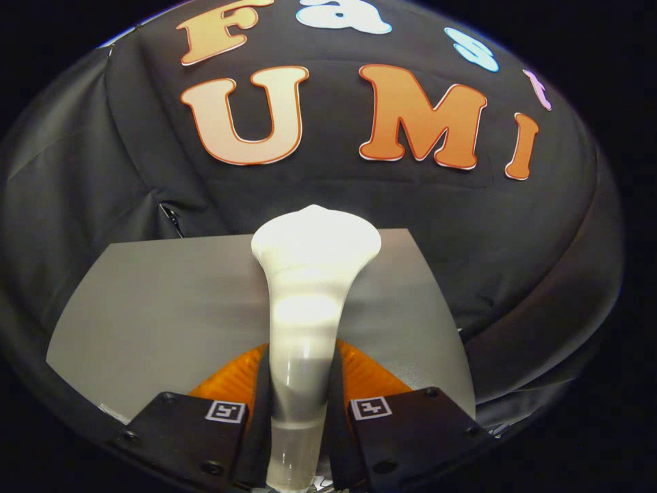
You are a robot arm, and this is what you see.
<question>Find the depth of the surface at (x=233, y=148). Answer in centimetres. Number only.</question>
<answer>55.6</answer>
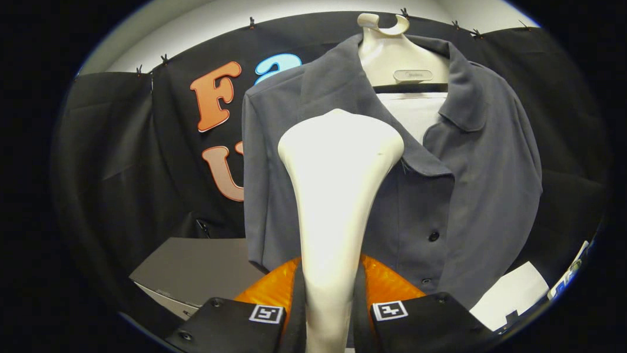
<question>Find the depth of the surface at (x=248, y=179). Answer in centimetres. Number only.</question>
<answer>20.2</answer>
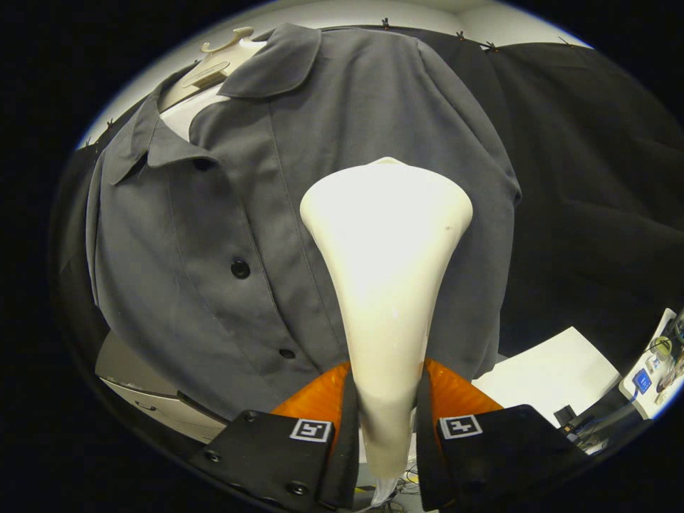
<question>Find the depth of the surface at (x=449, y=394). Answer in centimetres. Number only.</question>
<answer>7.7</answer>
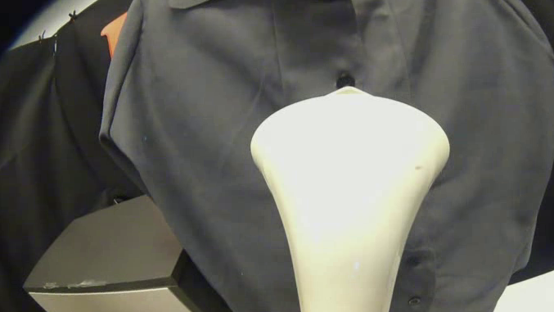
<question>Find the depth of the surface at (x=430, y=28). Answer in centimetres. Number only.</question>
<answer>18.7</answer>
